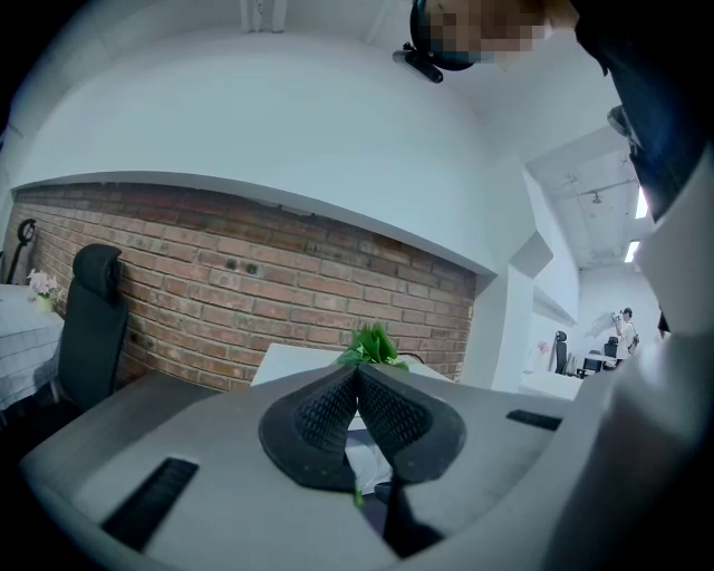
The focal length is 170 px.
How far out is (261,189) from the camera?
1.320 feet

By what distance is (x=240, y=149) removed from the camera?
0.360 metres

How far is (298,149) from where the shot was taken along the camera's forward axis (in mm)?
418

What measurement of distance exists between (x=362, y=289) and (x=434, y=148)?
28.45 inches

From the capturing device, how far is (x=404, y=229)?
523 millimetres

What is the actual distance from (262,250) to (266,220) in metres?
0.104

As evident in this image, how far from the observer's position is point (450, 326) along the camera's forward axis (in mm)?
745

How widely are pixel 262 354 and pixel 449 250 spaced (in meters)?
0.760

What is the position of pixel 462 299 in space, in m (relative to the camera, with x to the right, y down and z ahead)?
(0.542, 0.082, 0.783)

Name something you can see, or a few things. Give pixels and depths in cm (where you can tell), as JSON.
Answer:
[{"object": "black chair", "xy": [96, 325]}, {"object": "red brick wall", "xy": [222, 300], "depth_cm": 44.9}]

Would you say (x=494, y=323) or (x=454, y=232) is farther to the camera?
(x=494, y=323)

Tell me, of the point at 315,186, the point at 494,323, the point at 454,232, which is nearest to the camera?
the point at 315,186

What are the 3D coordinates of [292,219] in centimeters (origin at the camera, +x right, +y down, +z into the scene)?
(-21.9, -22.1, 53.3)

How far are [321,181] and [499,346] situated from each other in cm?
98.8

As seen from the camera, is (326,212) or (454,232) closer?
(326,212)

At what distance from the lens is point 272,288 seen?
1.658ft

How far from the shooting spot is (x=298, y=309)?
1.733 ft

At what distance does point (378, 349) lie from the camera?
291mm
